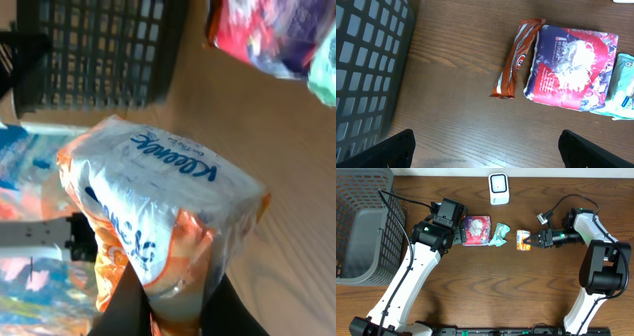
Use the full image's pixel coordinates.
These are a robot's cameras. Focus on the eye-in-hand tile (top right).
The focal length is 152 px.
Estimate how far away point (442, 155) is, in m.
0.314
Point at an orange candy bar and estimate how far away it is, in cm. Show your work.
Pixel: (517, 58)
Endpoints: (501, 98), (534, 18)
Apparent size = sqrt((534 - 501)^2 + (98 - 18)^2) = 87 px
Real size ≈ 17.2 cm
Distance = focal length * real size / apparent size = 152 * 17.2 / 87 = 30.1 cm
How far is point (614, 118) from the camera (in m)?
0.281
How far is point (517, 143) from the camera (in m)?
0.299
